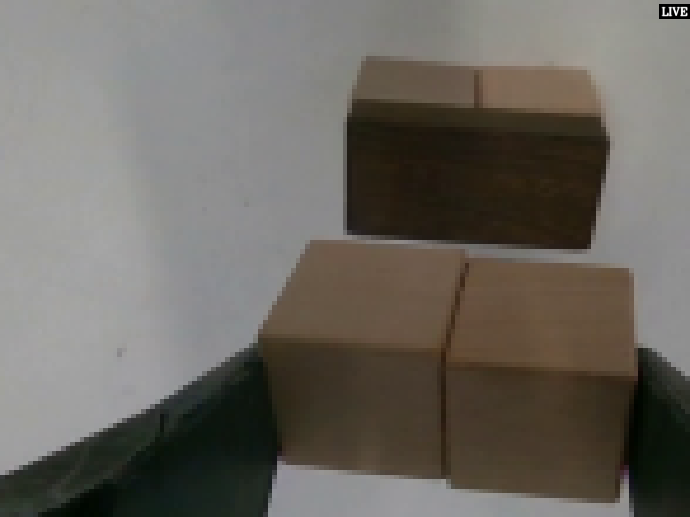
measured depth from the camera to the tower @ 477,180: 185mm
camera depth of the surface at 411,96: 195mm
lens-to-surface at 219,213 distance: 251mm
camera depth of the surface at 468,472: 138mm
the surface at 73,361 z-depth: 290mm
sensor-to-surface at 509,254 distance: 241mm
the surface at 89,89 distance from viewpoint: 234mm
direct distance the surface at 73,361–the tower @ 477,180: 168mm
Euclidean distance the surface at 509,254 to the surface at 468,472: 114mm
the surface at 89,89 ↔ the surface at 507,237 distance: 123mm
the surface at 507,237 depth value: 192mm
